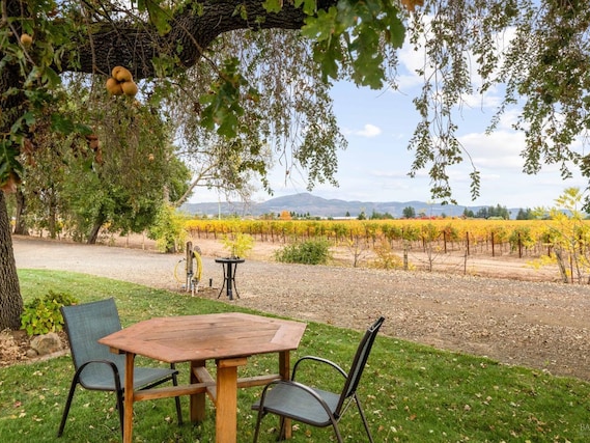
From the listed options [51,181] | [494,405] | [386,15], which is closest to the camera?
[386,15]

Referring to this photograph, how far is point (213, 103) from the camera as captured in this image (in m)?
1.37

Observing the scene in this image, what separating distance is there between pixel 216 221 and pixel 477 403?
2968 centimetres

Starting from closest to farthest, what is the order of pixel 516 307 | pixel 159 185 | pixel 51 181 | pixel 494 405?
pixel 494 405, pixel 51 181, pixel 516 307, pixel 159 185

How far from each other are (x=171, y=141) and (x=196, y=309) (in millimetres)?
2901

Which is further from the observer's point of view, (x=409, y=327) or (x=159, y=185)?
(x=159, y=185)

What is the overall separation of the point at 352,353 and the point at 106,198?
16515mm

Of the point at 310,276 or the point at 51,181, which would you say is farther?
the point at 310,276

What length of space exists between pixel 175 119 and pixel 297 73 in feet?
5.53

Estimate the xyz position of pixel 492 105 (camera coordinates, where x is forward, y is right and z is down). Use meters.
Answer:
(4.53, 2.02, -1.19)

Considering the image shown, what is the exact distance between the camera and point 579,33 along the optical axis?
4.17 meters

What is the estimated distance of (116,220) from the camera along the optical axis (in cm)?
1977

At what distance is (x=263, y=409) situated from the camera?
2.54 m

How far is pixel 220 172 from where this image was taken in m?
6.47

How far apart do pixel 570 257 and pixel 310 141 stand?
9940mm

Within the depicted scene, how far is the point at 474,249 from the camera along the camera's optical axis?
2505cm

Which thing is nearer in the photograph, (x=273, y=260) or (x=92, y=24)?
(x=92, y=24)

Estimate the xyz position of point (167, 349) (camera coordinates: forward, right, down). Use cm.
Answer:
(255, -75, 75)

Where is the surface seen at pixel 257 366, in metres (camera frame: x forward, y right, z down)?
(4.67, -0.40, 1.56)

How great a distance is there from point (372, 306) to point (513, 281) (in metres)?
4.90

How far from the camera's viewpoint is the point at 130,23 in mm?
4307

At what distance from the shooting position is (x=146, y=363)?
4.83 metres

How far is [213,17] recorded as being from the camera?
409cm
